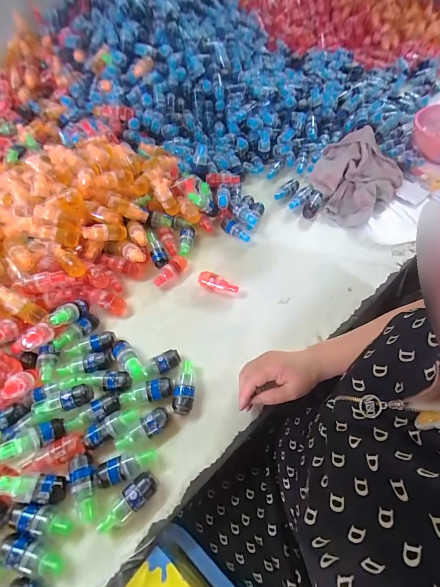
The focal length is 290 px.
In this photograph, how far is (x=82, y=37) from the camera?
2.864 ft

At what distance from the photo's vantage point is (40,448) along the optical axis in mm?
387

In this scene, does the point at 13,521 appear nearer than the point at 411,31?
Yes

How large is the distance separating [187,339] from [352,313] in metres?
0.297

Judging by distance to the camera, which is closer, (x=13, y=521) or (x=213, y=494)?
(x=13, y=521)

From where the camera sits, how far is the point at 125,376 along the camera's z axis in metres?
0.442

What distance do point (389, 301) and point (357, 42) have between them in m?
1.244

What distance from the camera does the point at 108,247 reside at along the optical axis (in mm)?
595

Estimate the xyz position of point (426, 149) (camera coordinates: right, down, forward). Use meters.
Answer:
(0.535, -0.375, 0.761)

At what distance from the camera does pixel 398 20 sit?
1173 mm

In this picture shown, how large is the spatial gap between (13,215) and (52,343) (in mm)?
274

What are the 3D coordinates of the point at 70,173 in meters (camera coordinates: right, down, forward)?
(-0.318, -0.254, 0.622)

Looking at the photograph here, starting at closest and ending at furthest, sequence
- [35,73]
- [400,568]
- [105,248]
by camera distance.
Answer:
1. [400,568]
2. [105,248]
3. [35,73]

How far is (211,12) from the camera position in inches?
38.68

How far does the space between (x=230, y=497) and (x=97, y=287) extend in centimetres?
39.9

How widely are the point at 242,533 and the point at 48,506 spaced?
0.253 meters

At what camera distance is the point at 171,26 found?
865mm

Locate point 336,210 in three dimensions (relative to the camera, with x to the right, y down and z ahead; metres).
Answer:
(0.263, -0.189, 0.665)

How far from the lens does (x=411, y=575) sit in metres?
0.155

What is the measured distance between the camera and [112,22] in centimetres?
84.8

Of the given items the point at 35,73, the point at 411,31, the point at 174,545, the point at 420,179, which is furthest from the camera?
the point at 411,31

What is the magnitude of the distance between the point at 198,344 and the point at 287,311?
171 mm

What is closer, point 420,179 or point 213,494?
point 213,494
